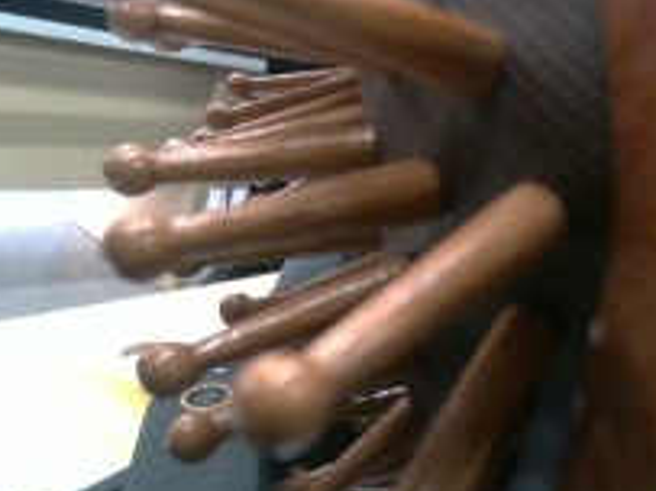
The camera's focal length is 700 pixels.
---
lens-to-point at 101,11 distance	1.2 m.
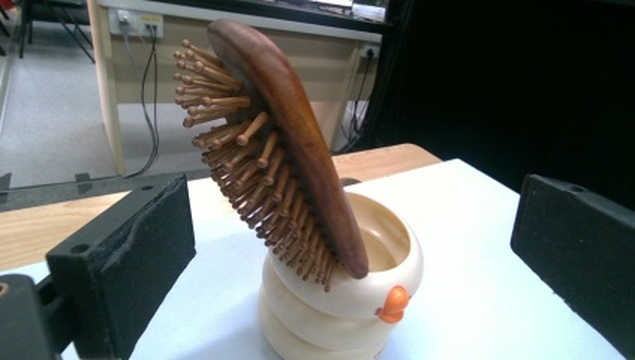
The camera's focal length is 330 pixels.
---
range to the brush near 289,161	0.1 m.
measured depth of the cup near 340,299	0.2 m.
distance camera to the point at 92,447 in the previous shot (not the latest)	0.4 m.
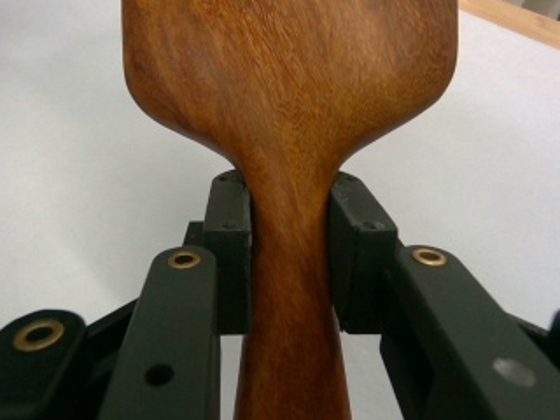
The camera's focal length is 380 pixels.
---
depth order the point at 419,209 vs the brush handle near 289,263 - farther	The point at 419,209.
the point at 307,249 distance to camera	0.1 m.
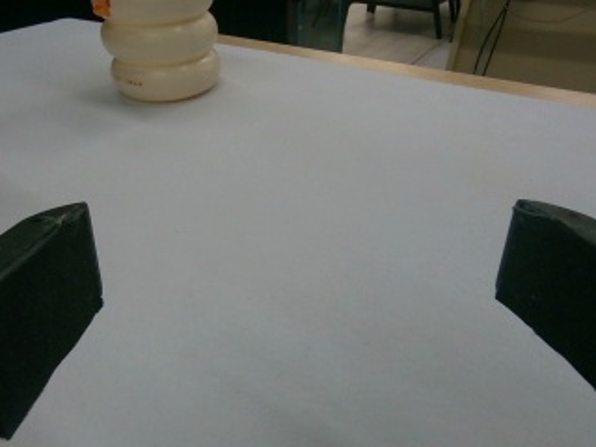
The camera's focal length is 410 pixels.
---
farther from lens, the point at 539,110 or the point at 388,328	The point at 539,110.
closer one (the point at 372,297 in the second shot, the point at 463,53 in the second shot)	The point at 372,297 in the second shot.
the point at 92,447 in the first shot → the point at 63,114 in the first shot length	1.4 m.
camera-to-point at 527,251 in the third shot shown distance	0.2 m.
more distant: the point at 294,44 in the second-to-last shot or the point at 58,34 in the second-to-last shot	The point at 58,34 in the second-to-last shot.
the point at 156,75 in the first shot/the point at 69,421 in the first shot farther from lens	The point at 156,75 in the first shot.
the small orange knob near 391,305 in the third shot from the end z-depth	0.2 m.
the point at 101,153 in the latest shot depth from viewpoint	0.3 m.
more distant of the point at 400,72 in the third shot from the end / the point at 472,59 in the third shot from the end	The point at 400,72 in the third shot from the end.
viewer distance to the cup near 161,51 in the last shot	0.3 m.
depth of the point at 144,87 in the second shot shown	1.3 m.
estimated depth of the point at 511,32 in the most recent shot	1.3 m.
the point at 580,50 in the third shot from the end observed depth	0.9 m.
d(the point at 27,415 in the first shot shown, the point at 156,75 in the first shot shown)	1.5 m.
